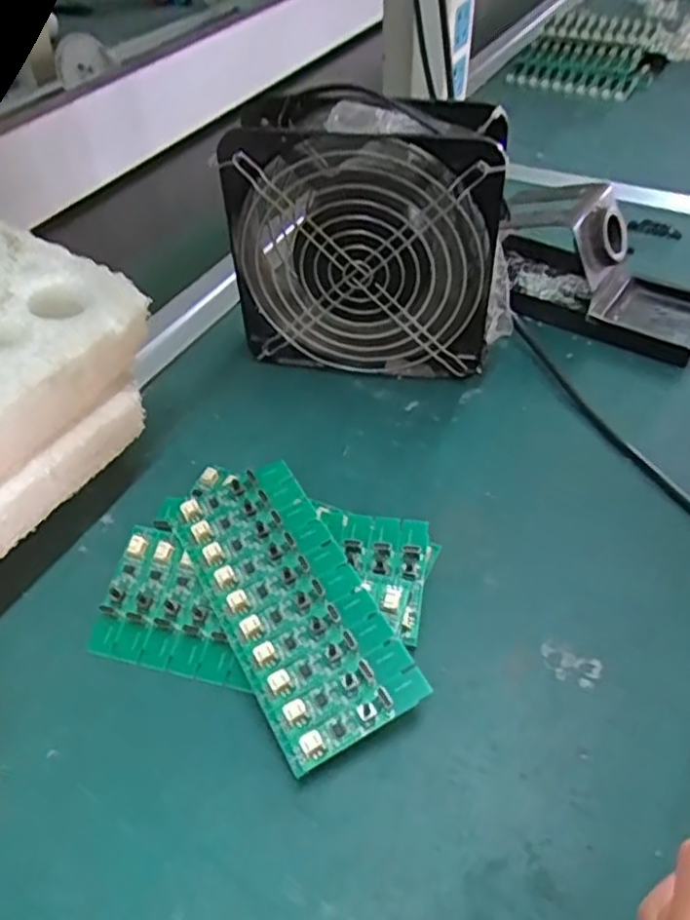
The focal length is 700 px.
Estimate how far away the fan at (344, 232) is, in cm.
41.8
